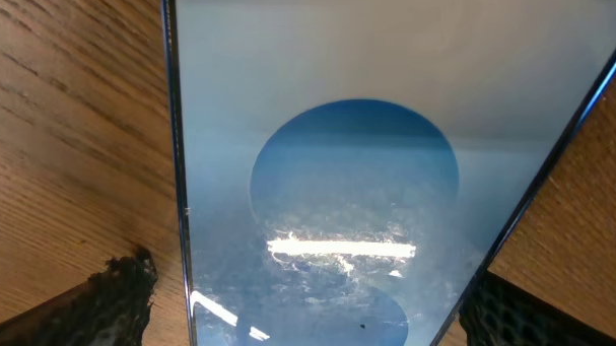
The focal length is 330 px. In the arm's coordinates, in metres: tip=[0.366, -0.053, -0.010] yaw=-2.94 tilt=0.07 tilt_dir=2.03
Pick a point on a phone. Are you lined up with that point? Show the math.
Phone: pixel (383, 101)
Where the gripper would land: (307, 280)
Offset right in the picture ≈ 0.015 m
Offset up in the picture ≈ 0.054 m
Picture right, in the arm's axes = (cos(yaw), sin(yaw)) = (cos(-2.94), sin(-2.94)) = (-0.980, -0.200)
Picture up, in the arm's axes = (-sin(yaw), cos(yaw)) = (0.200, -0.980)
Move = offset right × picture right + offset up × picture up = 0.015 × (-0.980, -0.200) + 0.054 × (0.200, -0.980) = (-0.004, -0.056) m
Target = tip + move = (0.366, -0.053) + (-0.004, -0.056) = (0.362, -0.109) m
Distance to move = √((-0.004)² + (-0.056)²) = 0.056 m
Lined up (within 0.02 m)? 0.056 ≥ 0.02, so no
